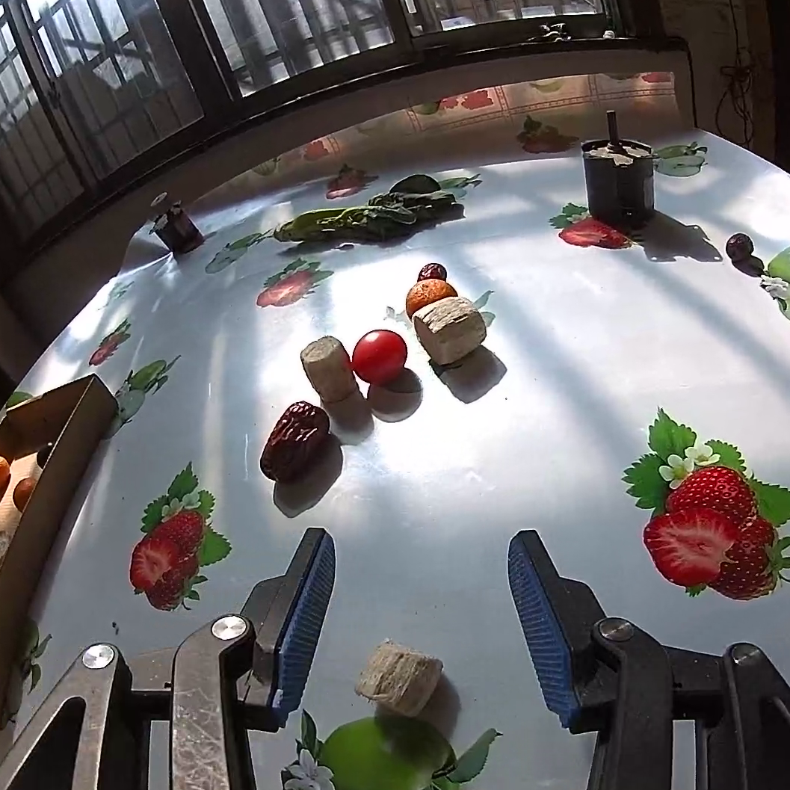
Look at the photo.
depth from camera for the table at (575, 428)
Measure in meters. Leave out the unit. 0.204
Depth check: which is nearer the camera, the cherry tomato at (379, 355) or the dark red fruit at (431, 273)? cherry tomato
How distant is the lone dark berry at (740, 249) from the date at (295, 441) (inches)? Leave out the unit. 12.3
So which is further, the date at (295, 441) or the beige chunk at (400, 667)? date
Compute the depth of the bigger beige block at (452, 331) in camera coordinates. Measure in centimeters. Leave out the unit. 24.0
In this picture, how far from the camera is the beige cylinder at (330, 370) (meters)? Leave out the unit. 0.246
